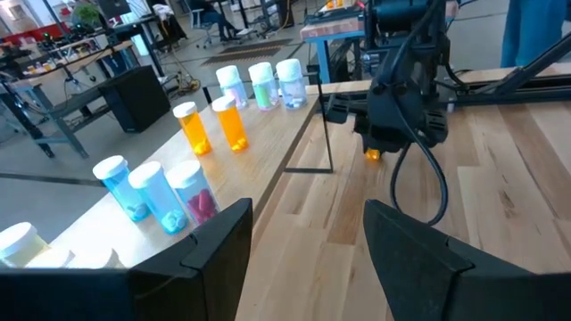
To move the white cap at (111, 165) closer to the middle of the picture, which way would it have to go, left or right?
A) right B) left
A

If you spun the picture half a turn, which of the white cap at (111, 165) or the yellow-orange medicine bottle at (185, 111) would sit lower in the frame?
A) the white cap B) the yellow-orange medicine bottle
B

Two claims: the small bottle at (288, 67) is to the left of the yellow-orange medicine bottle at (185, 111), or the small bottle at (288, 67) is to the right of the yellow-orange medicine bottle at (185, 111), from the camera's view. Which direction appears in the false claim: left or right?
A) left B) right
A

If sunlight bounced off a mirror at the small bottle at (288, 67) and landed on the white cap at (111, 165), which way in the frame would the reflected light travel, left or right?
A) right B) left
B

Which statement about distance from the camera is true: the small bottle at (288, 67) is nearer or the white cap at (111, 165) is nearer?
A) the small bottle is nearer B) the white cap is nearer
B

If I tell someone to run a cable straight from the camera to one object, which needs less cable, the white cap at (111, 165) or the small bottle at (288, 67)?
A) the small bottle B) the white cap
B

